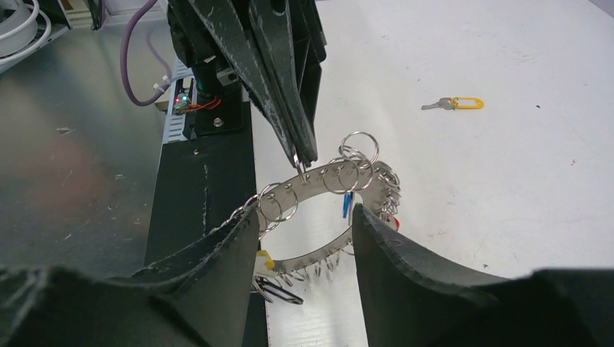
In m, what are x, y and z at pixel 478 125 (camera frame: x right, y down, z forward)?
(0.243, -0.072, 0.442)

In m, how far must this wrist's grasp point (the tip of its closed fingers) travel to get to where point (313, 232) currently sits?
0.21

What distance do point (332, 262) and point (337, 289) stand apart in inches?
1.12

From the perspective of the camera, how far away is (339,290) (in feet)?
1.03

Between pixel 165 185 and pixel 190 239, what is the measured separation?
3.47 inches

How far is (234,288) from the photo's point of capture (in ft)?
0.32

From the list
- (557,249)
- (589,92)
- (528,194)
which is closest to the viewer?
(557,249)

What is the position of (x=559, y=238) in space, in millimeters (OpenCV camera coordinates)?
(278, 68, 340)

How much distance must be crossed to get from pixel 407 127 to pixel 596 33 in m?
0.45

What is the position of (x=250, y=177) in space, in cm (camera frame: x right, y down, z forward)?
(-7.2, 0.2, 39.7)

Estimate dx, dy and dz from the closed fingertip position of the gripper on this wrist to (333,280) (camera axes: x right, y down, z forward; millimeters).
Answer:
(28, 90, 171)

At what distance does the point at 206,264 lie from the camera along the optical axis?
0.08m

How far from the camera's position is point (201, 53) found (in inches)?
15.67

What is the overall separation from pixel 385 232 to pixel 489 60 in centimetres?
55.5

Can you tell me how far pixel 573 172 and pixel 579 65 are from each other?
0.811 ft

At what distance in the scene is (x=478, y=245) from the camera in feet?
1.11

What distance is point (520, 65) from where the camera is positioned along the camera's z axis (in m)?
0.52

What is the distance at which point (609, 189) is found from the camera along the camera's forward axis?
374mm

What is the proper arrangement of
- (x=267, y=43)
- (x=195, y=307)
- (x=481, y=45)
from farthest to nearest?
(x=481, y=45)
(x=267, y=43)
(x=195, y=307)

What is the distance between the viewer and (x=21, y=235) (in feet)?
1.18

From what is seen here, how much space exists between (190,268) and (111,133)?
1.512ft

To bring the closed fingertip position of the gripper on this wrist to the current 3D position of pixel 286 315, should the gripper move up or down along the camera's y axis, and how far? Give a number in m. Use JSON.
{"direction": "down", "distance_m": 0.118}

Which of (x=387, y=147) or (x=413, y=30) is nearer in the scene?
(x=387, y=147)

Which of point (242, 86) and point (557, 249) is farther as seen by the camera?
point (242, 86)

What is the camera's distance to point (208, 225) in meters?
0.36

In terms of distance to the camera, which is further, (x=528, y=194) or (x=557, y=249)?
(x=528, y=194)

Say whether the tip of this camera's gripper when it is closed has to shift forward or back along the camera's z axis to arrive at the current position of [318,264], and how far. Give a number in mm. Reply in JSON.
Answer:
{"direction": "forward", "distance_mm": 179}
